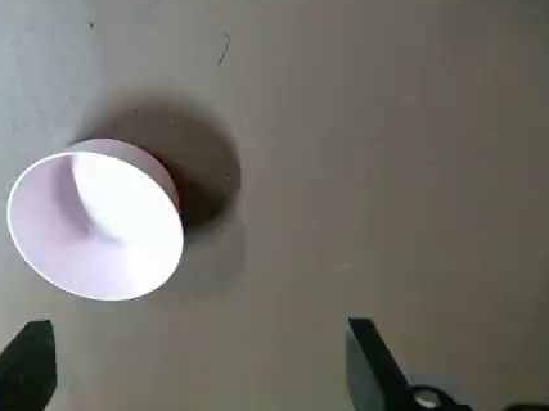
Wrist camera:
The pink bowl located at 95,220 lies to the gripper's left.
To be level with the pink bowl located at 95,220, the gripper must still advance 24 cm.
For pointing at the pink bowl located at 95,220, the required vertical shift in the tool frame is down.
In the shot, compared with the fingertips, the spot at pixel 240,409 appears lower.
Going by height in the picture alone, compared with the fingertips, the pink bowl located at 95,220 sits higher.
